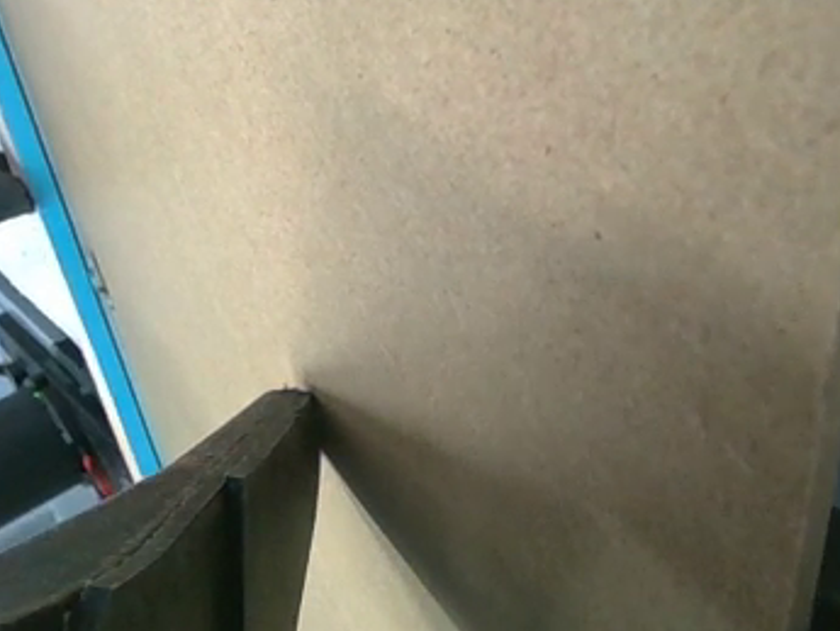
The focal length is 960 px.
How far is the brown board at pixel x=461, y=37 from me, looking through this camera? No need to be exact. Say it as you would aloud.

eight centimetres

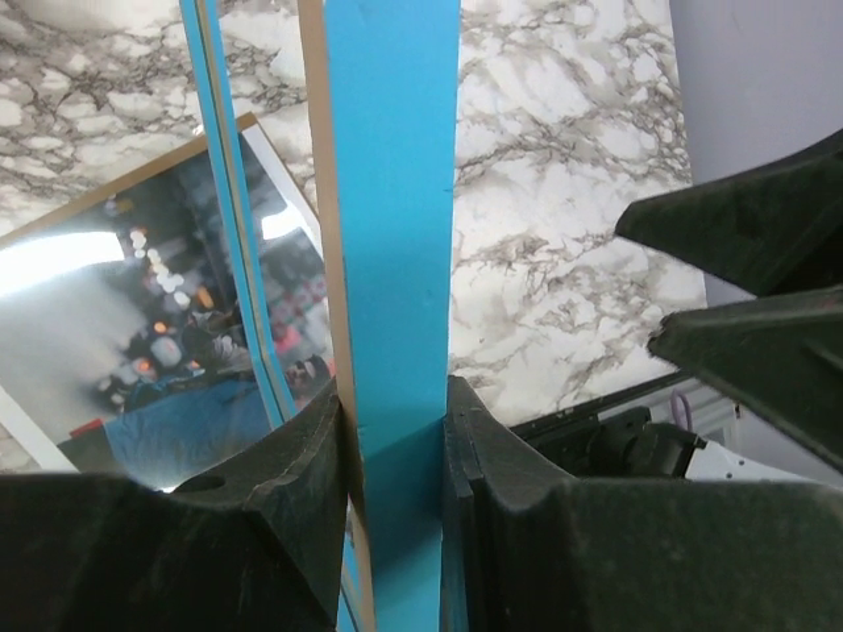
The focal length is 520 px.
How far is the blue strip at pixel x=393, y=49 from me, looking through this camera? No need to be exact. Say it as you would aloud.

seven centimetres

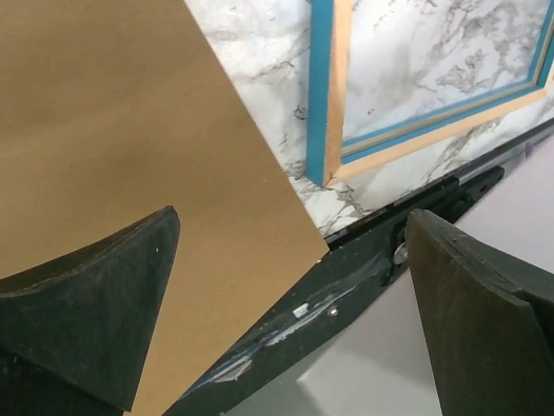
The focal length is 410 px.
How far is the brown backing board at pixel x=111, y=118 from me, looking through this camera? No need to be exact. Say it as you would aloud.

twenty centimetres

